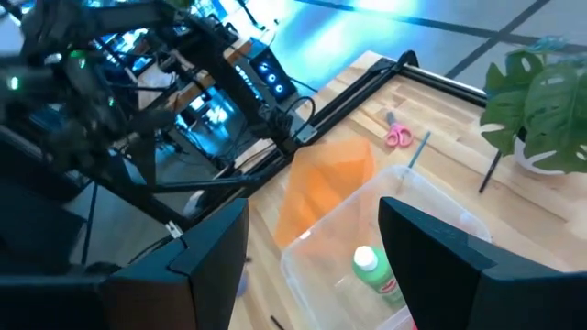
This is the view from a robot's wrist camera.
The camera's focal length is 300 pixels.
1. Which side of the green paint bottle at <371, 267>, left or right in the image, would need padding to protect it from a sideways knock against the leafy plant?
Right
2. Would the leafy plant mostly fit inside a crop of the image's right half?
Yes
